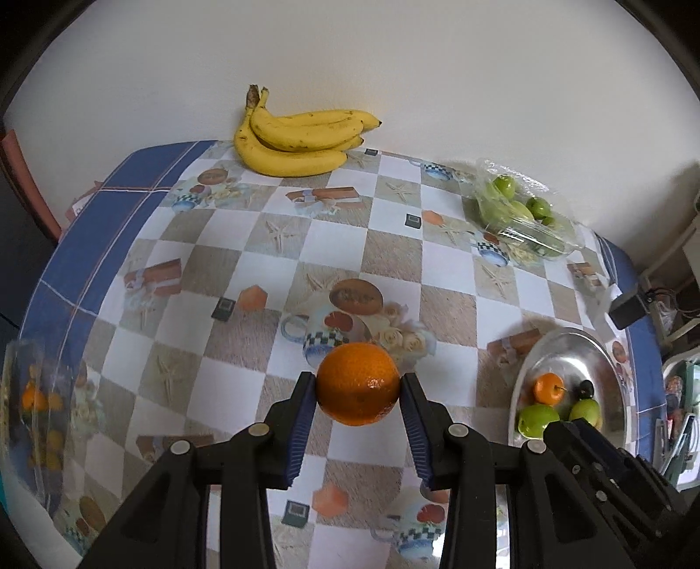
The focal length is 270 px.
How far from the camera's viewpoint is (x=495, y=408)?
0.230 m

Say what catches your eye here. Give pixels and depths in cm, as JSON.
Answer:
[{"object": "tablecloth", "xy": [245, 262], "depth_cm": 27.3}]

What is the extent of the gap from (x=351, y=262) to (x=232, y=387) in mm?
174

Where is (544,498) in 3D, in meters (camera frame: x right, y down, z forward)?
(0.049, 0.049, 0.043)

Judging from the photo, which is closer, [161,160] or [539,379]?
[539,379]

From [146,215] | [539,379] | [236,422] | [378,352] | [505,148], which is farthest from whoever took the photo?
[505,148]

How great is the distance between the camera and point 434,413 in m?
0.089

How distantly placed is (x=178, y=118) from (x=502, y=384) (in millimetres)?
678

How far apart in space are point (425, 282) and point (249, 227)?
214mm

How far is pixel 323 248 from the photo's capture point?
291 millimetres

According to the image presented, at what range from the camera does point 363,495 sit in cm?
18.6

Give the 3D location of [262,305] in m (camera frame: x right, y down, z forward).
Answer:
(-0.091, -0.002, 0.254)

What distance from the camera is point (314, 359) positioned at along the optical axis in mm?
237

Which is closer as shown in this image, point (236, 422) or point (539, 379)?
point (236, 422)

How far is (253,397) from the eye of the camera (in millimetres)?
215

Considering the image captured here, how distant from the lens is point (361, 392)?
10.8 centimetres

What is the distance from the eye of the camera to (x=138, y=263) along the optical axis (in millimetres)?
259

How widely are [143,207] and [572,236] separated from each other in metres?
0.660
